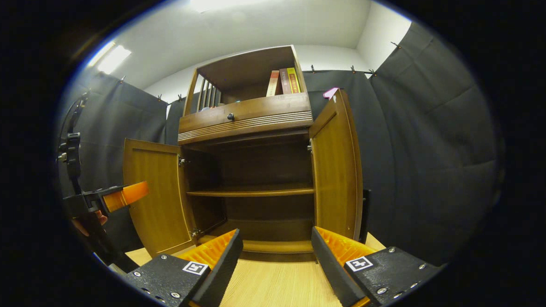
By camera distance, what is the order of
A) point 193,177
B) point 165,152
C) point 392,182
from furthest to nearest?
point 392,182 > point 193,177 > point 165,152

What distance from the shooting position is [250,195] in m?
0.512

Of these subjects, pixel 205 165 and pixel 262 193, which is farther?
pixel 205 165

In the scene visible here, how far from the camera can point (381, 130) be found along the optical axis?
2.856 ft

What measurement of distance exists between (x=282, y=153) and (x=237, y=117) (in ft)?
1.329

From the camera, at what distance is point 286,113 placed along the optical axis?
51.5 cm

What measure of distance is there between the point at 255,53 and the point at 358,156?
0.831 metres

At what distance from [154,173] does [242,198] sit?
0.583 m

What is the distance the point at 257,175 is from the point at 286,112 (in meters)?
0.497

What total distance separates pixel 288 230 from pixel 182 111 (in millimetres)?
1428

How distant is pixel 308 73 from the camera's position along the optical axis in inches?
43.04

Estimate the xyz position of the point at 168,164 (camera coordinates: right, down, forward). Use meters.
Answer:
(-0.424, 0.046, 0.493)

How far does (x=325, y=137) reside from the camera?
33.4 cm

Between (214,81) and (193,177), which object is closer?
(193,177)

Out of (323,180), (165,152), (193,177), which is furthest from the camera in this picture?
(193,177)

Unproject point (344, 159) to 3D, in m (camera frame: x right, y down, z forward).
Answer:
(0.119, 0.010, 0.229)

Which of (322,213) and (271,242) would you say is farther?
(271,242)

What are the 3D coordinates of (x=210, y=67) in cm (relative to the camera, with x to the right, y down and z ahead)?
(-38.0, -61.2, 71.6)

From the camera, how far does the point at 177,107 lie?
4.000 feet

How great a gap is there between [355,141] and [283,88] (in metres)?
0.618

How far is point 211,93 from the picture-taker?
909mm

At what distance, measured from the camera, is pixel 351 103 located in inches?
37.99

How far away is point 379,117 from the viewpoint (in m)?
0.886
